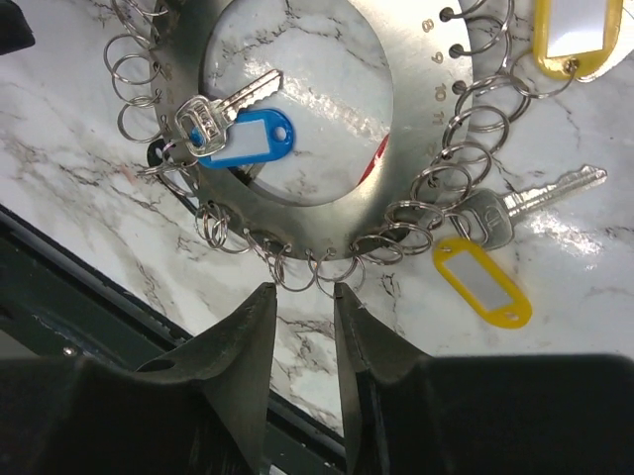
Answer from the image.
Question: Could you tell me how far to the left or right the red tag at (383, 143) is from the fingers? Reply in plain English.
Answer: The TCP must translate sideways to align with the red tag at (383, 143), by 32 millimeters to the right.

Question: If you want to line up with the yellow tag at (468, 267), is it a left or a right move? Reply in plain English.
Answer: To bring the tool in line with the yellow tag at (468, 267), nudge it right.

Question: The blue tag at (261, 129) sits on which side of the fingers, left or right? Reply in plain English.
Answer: Relative to my fingers, the blue tag at (261, 129) is on my left.

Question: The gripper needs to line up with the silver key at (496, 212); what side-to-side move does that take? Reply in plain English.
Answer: The horizontal offset in the image from the tool tip to the silver key at (496, 212) is 74 millimeters to the right.

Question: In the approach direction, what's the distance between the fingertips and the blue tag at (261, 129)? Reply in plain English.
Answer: In the gripper's forward direction, the gap from the tips to the blue tag at (261, 129) measures 65 millimeters.

